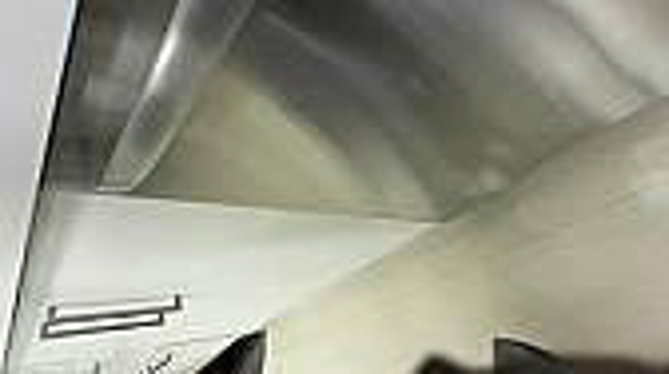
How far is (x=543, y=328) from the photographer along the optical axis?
29.35 inches

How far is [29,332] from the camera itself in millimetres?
672

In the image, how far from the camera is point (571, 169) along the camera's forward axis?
74.3 centimetres

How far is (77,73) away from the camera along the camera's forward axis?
0.220m

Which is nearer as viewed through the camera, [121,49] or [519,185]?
[121,49]

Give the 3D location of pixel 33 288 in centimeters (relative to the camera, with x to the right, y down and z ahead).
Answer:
(-45.8, 15.6, 54.9)

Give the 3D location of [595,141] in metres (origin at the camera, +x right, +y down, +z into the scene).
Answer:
(0.523, -0.091, 0.718)

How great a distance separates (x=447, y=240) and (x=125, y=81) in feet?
2.810

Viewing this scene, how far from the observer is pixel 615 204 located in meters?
0.686

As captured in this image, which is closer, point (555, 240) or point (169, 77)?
point (169, 77)

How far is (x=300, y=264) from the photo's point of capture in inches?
31.94

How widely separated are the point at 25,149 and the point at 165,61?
0.515 ft

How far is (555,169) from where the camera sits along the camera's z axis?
76.5 centimetres

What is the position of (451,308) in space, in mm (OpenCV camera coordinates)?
(297, 306, 904)

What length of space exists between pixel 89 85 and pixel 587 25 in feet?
1.398

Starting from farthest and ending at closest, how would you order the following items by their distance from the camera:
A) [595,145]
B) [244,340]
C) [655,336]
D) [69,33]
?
[595,145]
[655,336]
[69,33]
[244,340]

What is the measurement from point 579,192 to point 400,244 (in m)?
0.426

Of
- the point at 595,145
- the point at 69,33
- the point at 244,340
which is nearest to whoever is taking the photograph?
the point at 244,340

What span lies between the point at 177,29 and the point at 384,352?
1065 mm

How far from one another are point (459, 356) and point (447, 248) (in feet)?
0.850

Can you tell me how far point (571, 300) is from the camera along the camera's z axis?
717 mm

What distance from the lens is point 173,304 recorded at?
80.2 centimetres

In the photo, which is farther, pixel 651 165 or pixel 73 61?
pixel 651 165
